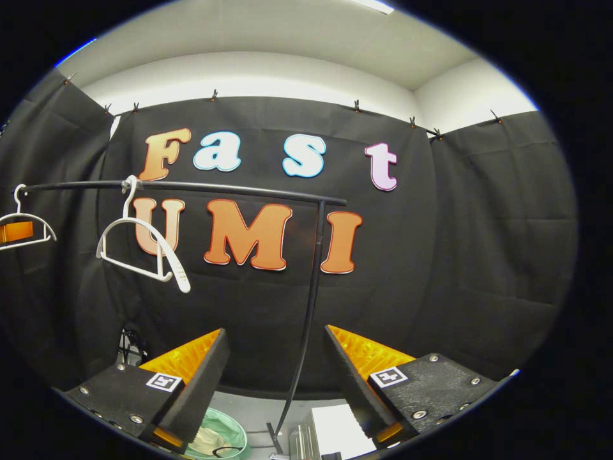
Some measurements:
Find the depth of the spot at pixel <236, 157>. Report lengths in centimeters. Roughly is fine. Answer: Roughly 91 centimeters.
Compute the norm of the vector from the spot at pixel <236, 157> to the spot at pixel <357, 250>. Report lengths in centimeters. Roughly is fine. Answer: Roughly 79 centimeters.
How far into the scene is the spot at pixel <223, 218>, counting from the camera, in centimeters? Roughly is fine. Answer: Roughly 83 centimeters.
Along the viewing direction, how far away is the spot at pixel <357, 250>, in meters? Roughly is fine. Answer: Roughly 0.97 meters.
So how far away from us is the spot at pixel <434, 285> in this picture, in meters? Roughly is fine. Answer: Roughly 0.99 meters.
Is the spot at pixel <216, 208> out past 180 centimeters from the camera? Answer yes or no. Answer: No.
